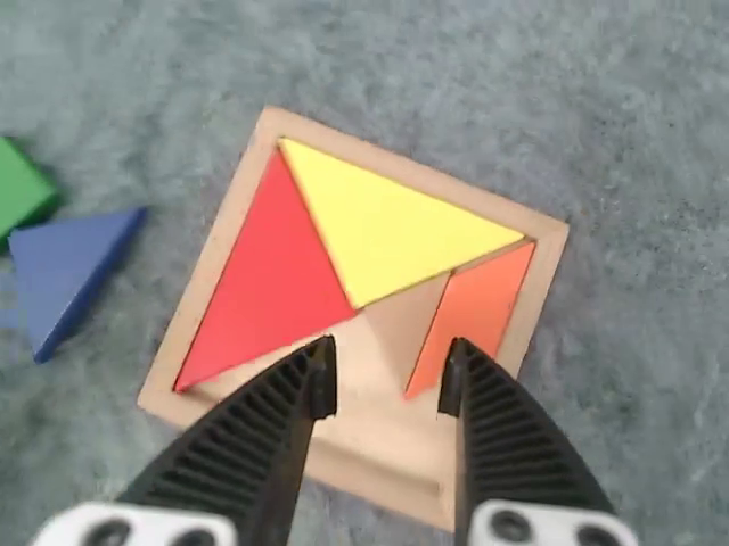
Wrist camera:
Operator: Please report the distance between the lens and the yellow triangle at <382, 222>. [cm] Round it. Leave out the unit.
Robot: 19
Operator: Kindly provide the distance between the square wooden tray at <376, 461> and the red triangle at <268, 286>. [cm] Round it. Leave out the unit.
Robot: 8
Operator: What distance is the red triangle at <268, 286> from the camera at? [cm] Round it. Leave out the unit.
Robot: 19
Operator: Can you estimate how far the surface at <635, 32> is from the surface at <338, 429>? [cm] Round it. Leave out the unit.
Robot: 20
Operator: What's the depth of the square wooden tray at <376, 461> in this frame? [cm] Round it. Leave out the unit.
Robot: 19
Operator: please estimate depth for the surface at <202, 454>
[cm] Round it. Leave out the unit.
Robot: 9
